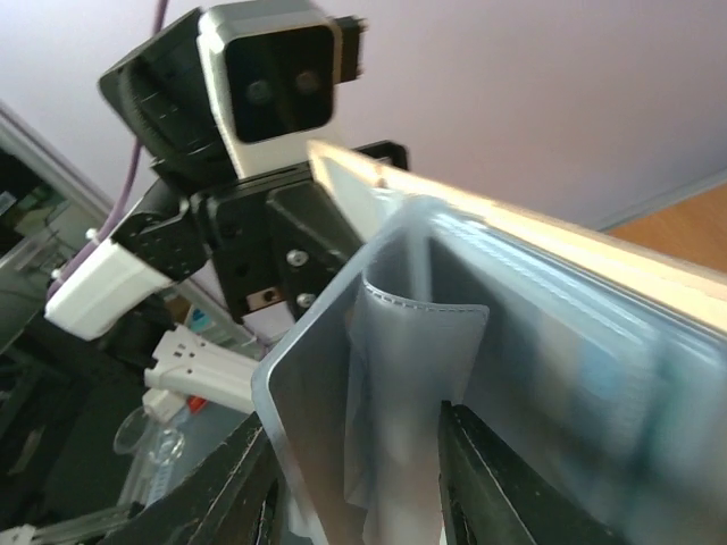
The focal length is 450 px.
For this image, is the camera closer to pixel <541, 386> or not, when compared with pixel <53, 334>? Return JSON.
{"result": true}

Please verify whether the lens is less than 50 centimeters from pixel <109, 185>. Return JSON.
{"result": false}

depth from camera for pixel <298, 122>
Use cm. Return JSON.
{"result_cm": 17.4}

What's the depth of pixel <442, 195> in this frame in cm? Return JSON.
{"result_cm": 10.6}

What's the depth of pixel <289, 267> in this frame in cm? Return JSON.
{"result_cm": 18.4}

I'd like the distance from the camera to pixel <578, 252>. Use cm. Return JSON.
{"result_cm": 7.8}

